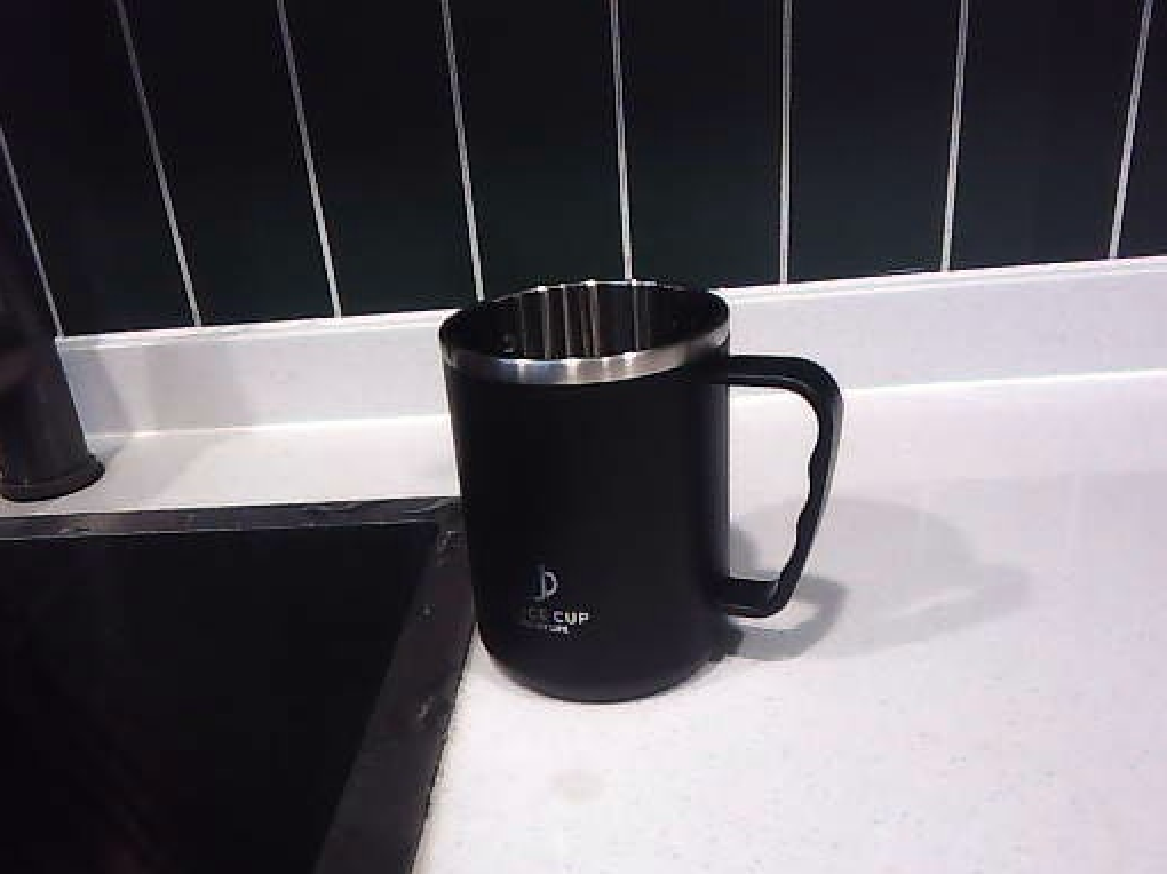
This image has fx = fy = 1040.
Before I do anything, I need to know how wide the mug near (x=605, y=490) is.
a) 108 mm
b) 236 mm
a

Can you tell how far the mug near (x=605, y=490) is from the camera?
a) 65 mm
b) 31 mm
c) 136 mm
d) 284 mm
d

